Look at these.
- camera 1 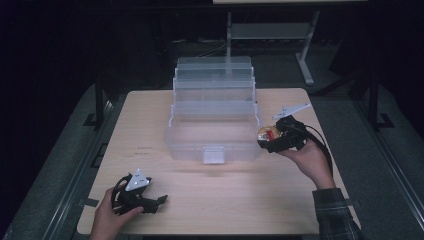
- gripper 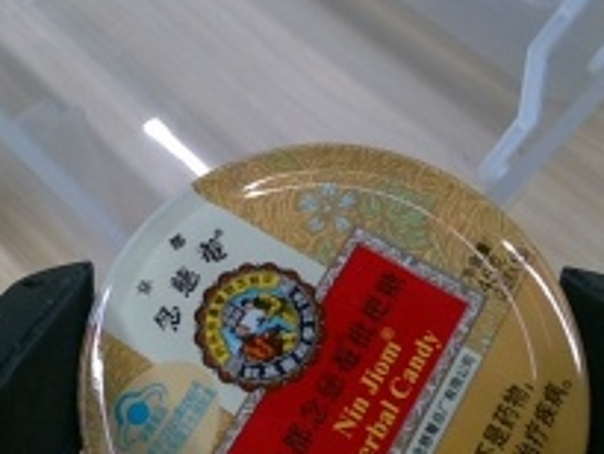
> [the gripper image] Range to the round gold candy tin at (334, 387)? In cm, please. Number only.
8.0
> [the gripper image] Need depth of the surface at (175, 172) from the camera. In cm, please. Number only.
27.3
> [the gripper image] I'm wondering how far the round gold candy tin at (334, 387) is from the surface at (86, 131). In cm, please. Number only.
23.1
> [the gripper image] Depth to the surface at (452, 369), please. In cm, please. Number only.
8.2
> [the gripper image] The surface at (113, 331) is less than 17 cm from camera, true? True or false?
true
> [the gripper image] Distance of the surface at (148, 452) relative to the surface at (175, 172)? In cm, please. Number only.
20.6
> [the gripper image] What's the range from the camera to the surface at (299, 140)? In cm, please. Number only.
28.6
